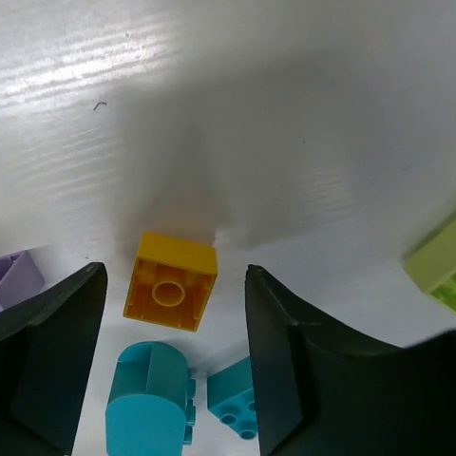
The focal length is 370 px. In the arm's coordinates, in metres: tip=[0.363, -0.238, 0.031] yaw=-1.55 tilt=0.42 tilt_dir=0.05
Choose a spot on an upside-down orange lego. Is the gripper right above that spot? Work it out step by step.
Upside-down orange lego: at (171, 279)
Where the gripper would land: (169, 273)
Gap right in the picture ≈ 0.002 m
Gap up in the picture ≈ 0.000 m
Picture right, in the arm's axes = (cos(yaw), sin(yaw)) = (cos(-1.55), sin(-1.55)) = (0.021, -1.000)
Picture up, in the arm's axes = (-sin(yaw), cos(yaw)) = (1.000, 0.021)
Move = gap right × picture right + gap up × picture up = 0.002 × (0.021, -1.000) + 0.000 × (1.000, 0.021) = (0.000, -0.002) m
Goal = tip + move = (0.363, -0.238) + (0.000, -0.002) = (0.363, -0.240) m
Length of the move = √(0.000² + (-0.002)²) = 0.002 m
Lined up (within 0.02 m)? 0.002 < 0.02, so yes
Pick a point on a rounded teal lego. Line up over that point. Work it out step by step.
Rounded teal lego: at (151, 399)
Where the gripper would land: (169, 273)
Gap right in the picture ≈ -0.007 m
Gap up in the picture ≈ -0.060 m
Picture right, in the arm's axes = (cos(yaw), sin(yaw)) = (cos(-1.55), sin(-1.55)) = (0.021, -1.000)
Picture up, in the arm's axes = (-sin(yaw), cos(yaw)) = (1.000, 0.021)
Move = gap right × picture right + gap up × picture up = -0.007 × (0.021, -1.000) + (-0.060) × (1.000, 0.021) = (-0.060, 0.006) m
Goal = tip + move = (0.363, -0.238) + (-0.060, 0.006) = (0.303, -0.232) m
Length of the move = √((-0.060)² + 0.006²) = 0.060 m
Lined up before the move (within 0.02 m)? 0.060 ≥ 0.02, so no
